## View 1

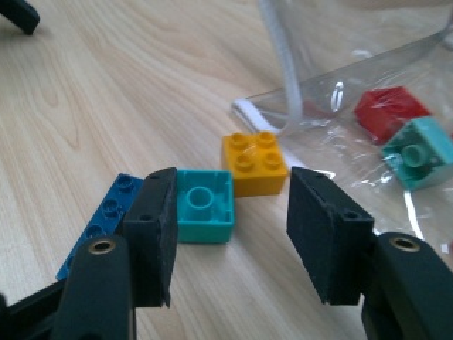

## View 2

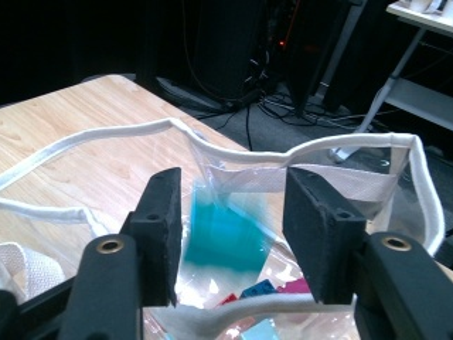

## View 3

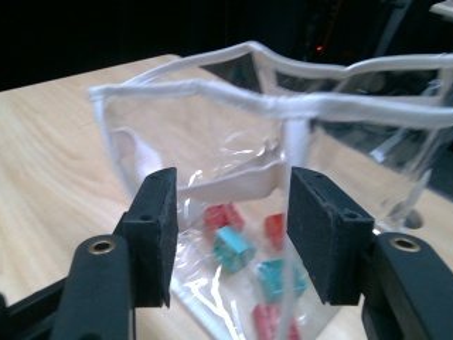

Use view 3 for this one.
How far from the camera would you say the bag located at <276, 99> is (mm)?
approx. 153 millimetres
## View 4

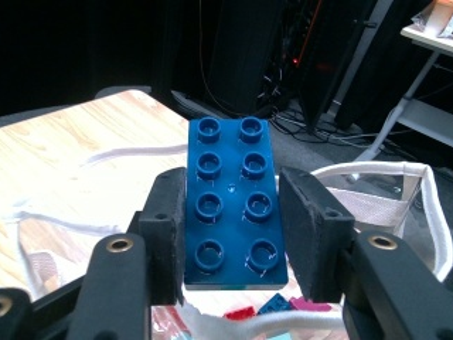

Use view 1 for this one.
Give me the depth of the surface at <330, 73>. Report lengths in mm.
approx. 256 millimetres
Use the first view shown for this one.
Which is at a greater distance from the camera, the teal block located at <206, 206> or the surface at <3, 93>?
the surface at <3, 93>
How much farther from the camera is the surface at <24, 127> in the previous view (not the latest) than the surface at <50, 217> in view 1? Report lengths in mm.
245 millimetres
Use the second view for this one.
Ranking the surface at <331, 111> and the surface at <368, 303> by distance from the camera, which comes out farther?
the surface at <331, 111>
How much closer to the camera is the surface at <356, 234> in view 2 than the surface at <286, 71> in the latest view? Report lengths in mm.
1887 millimetres
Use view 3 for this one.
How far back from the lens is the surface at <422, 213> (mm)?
approx. 414 millimetres
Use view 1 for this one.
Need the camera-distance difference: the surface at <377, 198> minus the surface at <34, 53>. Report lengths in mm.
approx. -67 millimetres
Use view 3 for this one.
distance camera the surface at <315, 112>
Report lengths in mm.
approx. 146 millimetres
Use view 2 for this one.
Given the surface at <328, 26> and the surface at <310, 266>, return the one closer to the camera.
the surface at <310, 266>
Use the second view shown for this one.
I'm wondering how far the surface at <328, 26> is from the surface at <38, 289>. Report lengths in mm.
approx. 1584 millimetres
